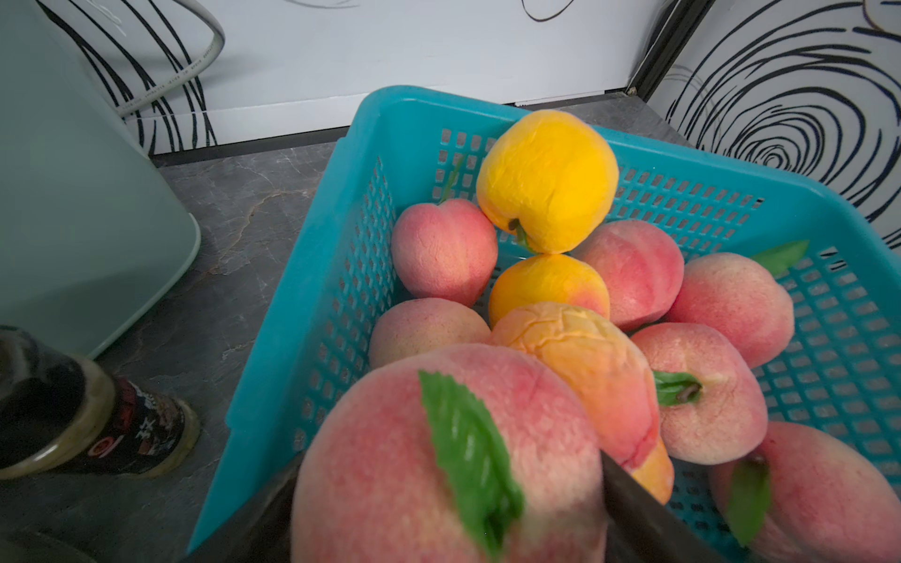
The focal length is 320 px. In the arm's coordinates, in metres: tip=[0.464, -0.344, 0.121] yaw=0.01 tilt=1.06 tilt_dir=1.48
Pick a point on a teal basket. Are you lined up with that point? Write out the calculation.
Teal basket: at (724, 204)
Going straight down, the gripper lands at: (447, 462)
Gap right in the picture ≈ 0.223 m
Gap up in the picture ≈ 0.173 m
Picture right, in the arm's axes = (cos(yaw), sin(yaw)) = (cos(0.01), sin(0.01)) = (1.000, 0.010)
Picture up, in the arm's axes = (-sin(yaw), cos(yaw)) = (-0.010, 1.000)
Move = gap right × picture right + gap up × picture up = 0.223 × (1.000, 0.010) + 0.173 × (-0.010, 1.000) = (0.221, 0.175) m
Target = tip + move = (0.464, -0.344) + (0.221, 0.175) = (0.685, -0.169) m
Distance to move = √(0.221² + 0.175²) = 0.282 m
Lined up (within 0.02 m)? 0.282 ≥ 0.02, so no
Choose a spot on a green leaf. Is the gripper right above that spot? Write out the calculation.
Green leaf: at (777, 259)
Going straight down, the gripper lands at: (447, 462)
Gap right in the picture ≈ 0.251 m
Gap up in the picture ≈ 0.131 m
Picture right, in the arm's axes = (cos(yaw), sin(yaw)) = (cos(0.01), sin(0.01)) = (1.000, 0.010)
Picture up, in the arm's axes = (-sin(yaw), cos(yaw)) = (-0.010, 1.000)
Move = gap right × picture right + gap up × picture up = 0.251 × (1.000, 0.010) + 0.131 × (-0.010, 1.000) = (0.250, 0.134) m
Target = tip + move = (0.464, -0.344) + (0.250, 0.134) = (0.714, -0.210) m
Distance to move = √(0.250² + 0.134²) = 0.284 m
Lined up (within 0.02 m)? 0.284 ≥ 0.02, so no
